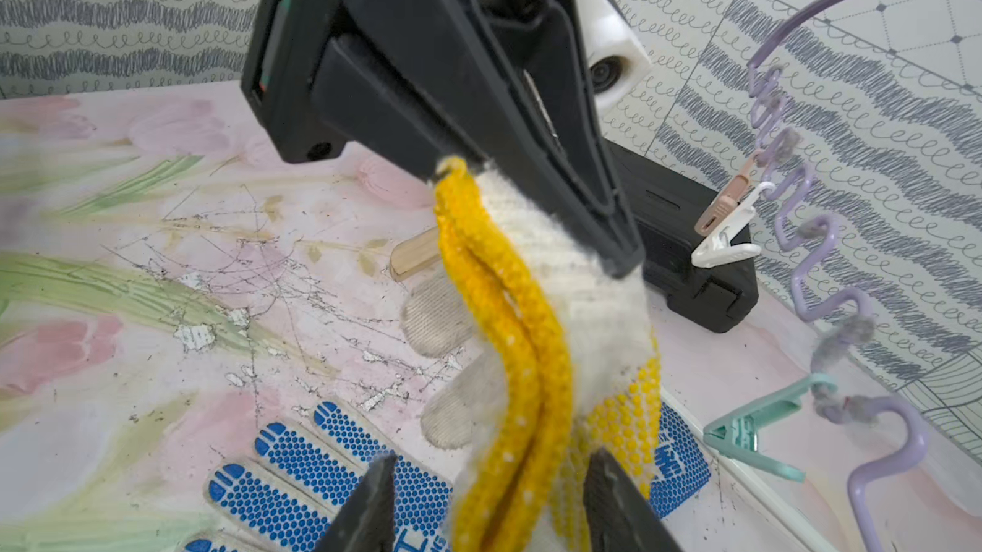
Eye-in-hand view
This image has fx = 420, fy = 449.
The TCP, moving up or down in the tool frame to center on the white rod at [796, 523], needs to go 9.7 inches down.
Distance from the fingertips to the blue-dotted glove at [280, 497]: 8.8 inches.
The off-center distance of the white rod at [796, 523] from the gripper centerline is 9.6 inches right.
